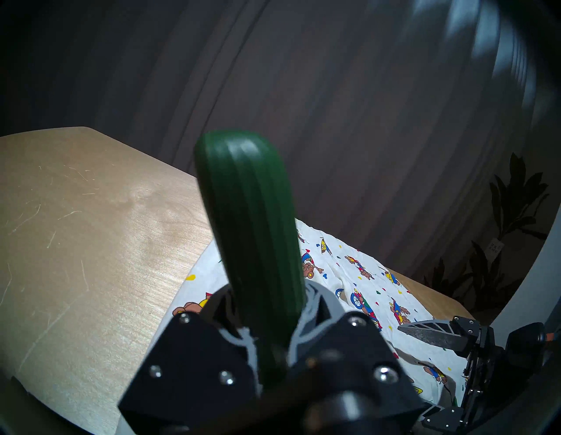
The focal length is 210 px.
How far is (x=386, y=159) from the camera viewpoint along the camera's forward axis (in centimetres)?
107.6

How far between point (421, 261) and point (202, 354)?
1.550 metres

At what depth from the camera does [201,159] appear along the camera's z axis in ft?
0.204

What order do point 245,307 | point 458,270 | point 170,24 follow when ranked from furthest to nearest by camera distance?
point 458,270, point 170,24, point 245,307

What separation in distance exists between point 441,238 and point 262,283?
155.5cm

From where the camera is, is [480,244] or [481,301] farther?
[480,244]

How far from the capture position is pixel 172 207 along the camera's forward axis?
0.301 m

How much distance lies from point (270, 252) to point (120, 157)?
0.425m

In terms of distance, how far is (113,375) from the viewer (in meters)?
0.095

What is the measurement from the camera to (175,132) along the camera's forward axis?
985mm

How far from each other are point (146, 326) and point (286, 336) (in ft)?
0.365

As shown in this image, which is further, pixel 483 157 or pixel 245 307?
pixel 483 157

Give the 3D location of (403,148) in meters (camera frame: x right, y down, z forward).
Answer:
(0.667, -0.355, 1.058)

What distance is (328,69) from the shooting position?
93.1cm

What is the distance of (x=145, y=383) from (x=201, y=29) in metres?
1.233

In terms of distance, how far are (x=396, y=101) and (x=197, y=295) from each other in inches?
48.69

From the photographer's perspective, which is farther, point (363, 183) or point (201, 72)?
point (363, 183)

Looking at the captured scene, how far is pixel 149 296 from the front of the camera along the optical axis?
0.520 ft

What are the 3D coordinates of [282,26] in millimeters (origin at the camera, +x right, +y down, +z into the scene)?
(25, -870, 855)

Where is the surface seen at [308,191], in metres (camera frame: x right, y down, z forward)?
(0.169, -0.132, 1.127)

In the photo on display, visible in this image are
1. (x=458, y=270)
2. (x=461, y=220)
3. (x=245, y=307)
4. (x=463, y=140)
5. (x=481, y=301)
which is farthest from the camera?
(x=458, y=270)

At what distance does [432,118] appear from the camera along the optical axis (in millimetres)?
1006

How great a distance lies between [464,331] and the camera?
0.187 meters
